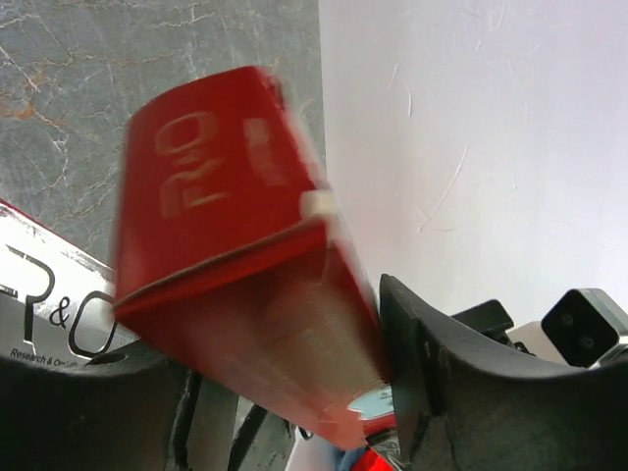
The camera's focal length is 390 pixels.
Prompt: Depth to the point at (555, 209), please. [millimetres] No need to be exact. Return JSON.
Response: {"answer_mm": 741}

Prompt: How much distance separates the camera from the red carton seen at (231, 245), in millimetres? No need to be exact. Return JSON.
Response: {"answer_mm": 65}

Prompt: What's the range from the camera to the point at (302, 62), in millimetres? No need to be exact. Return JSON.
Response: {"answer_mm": 595}

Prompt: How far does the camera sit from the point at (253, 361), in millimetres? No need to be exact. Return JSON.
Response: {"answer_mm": 85}

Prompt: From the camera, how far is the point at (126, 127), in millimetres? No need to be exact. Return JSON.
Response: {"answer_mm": 224}

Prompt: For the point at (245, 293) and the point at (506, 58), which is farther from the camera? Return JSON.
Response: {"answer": "point at (506, 58)"}

